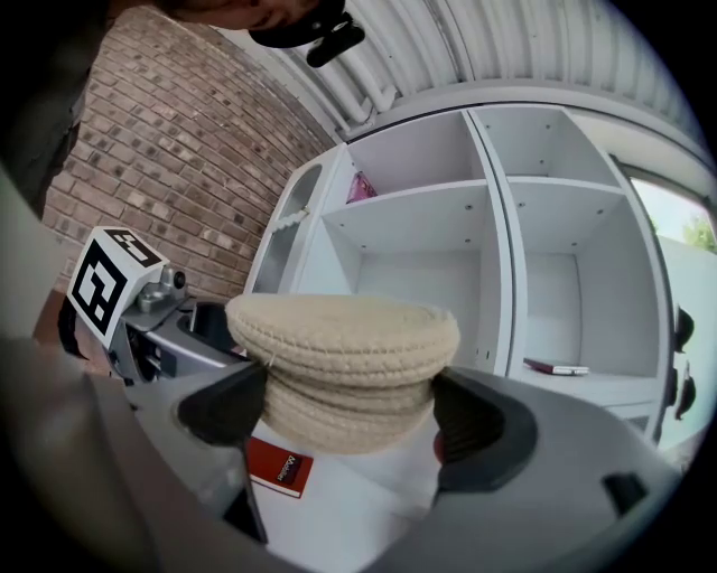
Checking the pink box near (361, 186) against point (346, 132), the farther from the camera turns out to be point (346, 132).
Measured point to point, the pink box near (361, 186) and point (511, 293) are 54.4 centimeters apart.
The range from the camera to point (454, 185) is 25.0 centimeters.
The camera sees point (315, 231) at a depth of 42.5 centimeters.
